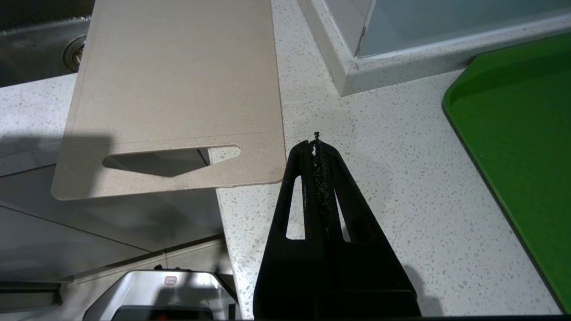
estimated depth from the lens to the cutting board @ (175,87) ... 0.352 m
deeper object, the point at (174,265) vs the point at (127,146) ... the point at (174,265)
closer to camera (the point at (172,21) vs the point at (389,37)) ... the point at (389,37)
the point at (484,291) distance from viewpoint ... 0.275 m
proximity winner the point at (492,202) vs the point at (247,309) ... the point at (247,309)
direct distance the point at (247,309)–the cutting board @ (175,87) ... 0.258 m
